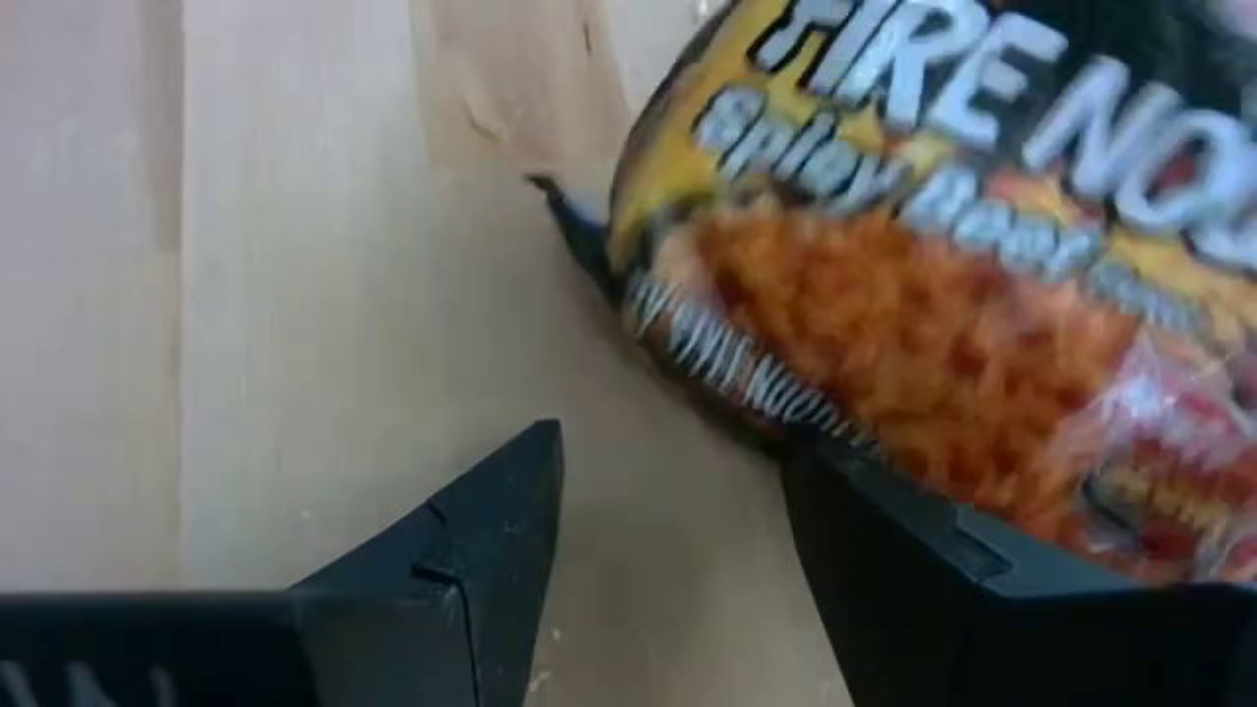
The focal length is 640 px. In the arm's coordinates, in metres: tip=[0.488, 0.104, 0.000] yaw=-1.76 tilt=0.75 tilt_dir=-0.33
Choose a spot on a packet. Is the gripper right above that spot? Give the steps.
Packet: pixel (924, 256)
Going straight down, the gripper lands at: (685, 463)
Offset right in the picture ≈ 0.023 m
Offset up in the picture ≈ 0.019 m
Picture right, in the arm's axes = (cos(yaw), sin(yaw)) = (cos(-1.76), sin(-1.76)) = (-0.188, -0.982)
Picture up, in the arm's axes = (-sin(yaw), cos(yaw)) = (0.982, -0.188)
Move = offset right * picture right + offset up * picture up = 0.023 * (-0.188, -0.982) + 0.019 * (0.982, -0.188) = (0.014, -0.026) m
Goal = tip + move = (0.488, 0.104) + (0.014, -0.026) = (0.502, 0.078) m
Length of the move = sqrt(0.014^2 + (-0.026)^2) = 0.030 m
Lined up (within 0.02 m)? 0.030 >= 0.02, so no
